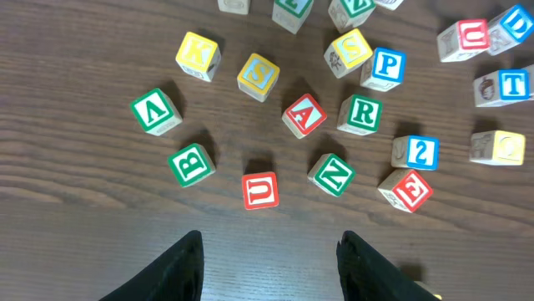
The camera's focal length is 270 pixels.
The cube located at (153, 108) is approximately 3.3 centimetres in width.
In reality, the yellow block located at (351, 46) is 2.9 centimetres wide.
